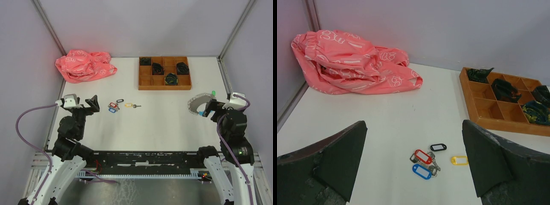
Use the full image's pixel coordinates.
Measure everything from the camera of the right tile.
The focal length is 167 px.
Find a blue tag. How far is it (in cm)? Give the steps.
Pixel: (422, 171)
Endpoints: (413, 165), (431, 177)
Apparent span = sqrt((431 - 413)^2 + (177 - 165)^2) = 22 px
True span ≈ 5.0 cm
Depth = focal length * true span / apparent span = 167 * 5.0 / 22 = 38.0 cm
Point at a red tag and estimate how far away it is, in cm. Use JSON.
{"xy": [423, 156], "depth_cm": 42.2}
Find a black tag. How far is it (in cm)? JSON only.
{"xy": [438, 147], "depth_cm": 44.5}
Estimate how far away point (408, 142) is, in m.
0.444
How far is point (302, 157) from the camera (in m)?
0.071
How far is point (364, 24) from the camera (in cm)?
61.2
